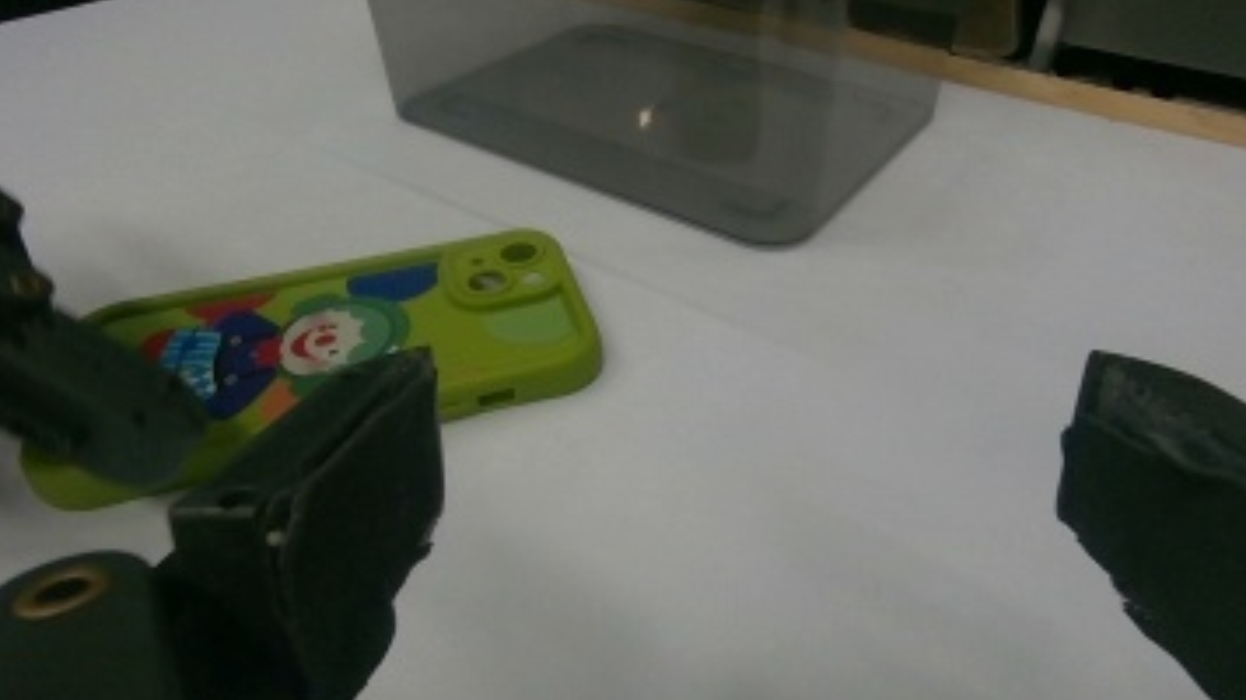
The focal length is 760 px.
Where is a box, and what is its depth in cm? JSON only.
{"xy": [631, 57], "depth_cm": 26.6}
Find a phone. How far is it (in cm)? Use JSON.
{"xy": [477, 299], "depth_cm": 24.1}
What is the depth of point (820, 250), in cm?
28.4
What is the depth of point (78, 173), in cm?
32.7
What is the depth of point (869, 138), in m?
0.297
